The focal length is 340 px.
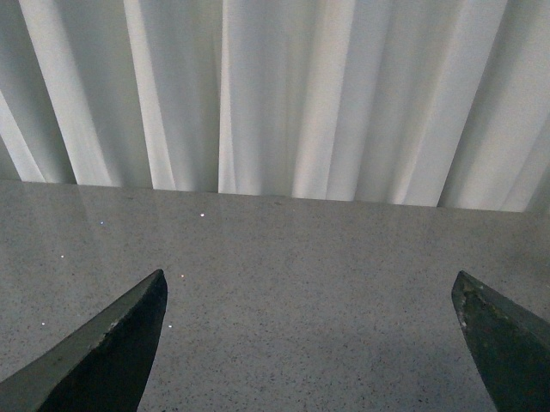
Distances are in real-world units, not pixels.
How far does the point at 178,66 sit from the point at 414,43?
379mm

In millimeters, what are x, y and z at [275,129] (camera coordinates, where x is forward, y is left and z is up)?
(631, -1, 151)

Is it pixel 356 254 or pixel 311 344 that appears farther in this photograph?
pixel 356 254

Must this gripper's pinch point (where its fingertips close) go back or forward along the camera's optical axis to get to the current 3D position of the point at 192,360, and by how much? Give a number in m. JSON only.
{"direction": "forward", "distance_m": 0.268}

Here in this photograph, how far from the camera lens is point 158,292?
0.093 meters

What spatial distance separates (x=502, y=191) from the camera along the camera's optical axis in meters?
0.640

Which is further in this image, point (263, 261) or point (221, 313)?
point (263, 261)

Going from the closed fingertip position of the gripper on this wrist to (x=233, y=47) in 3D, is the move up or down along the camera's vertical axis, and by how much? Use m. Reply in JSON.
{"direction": "up", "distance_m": 0.269}

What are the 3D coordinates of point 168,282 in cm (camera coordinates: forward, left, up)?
(46.9, 14.6, -9.8)

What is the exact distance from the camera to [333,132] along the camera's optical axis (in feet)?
1.951

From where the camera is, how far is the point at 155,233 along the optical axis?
1.842ft

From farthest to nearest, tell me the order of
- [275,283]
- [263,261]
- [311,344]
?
[263,261] > [275,283] > [311,344]

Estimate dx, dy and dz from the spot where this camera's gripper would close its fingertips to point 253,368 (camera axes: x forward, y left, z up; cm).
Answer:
(26.2, 3.2, -14.6)

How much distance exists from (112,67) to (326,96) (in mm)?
370

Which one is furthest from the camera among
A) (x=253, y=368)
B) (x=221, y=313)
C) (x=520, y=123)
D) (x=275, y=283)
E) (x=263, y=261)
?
(x=520, y=123)

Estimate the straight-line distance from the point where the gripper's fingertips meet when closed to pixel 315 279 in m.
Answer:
0.392

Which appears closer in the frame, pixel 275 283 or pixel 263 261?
pixel 275 283

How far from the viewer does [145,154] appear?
0.669m

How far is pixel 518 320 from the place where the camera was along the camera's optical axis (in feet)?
0.251

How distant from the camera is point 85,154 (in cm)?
65.1

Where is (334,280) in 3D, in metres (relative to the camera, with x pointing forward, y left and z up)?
(0.482, -0.084, -0.097)

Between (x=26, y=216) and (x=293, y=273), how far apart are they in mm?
482

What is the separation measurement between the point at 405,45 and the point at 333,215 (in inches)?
11.85

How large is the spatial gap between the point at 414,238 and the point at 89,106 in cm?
60.2

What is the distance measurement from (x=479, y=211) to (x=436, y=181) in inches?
4.25

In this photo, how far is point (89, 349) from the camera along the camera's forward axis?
67 millimetres

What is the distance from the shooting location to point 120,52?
1.853 feet
